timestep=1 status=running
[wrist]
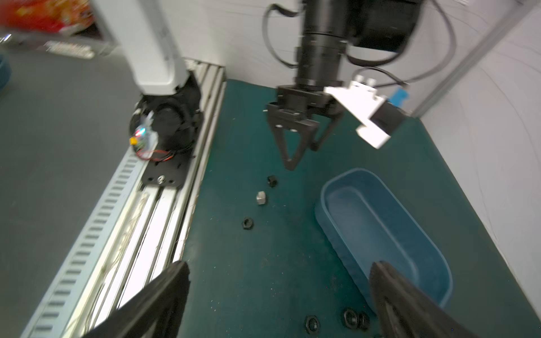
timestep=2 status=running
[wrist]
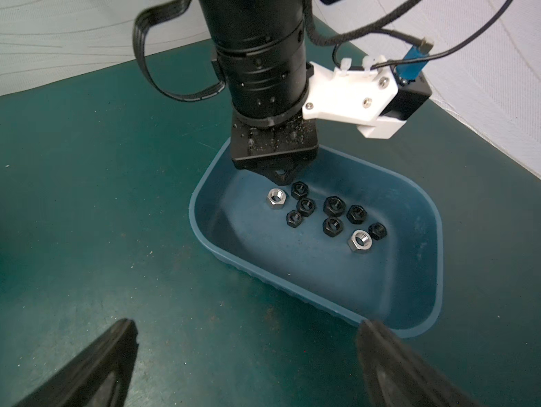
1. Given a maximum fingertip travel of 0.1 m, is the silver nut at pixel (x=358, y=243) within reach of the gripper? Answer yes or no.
no
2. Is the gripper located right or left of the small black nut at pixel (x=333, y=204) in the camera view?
left
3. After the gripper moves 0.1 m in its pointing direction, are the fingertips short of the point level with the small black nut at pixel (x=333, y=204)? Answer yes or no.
yes
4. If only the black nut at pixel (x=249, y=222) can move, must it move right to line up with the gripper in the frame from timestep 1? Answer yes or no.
yes
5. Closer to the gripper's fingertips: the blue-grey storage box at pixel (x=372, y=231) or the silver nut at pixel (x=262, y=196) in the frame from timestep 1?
silver nut
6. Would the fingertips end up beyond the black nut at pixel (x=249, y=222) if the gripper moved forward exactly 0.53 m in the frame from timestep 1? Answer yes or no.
yes
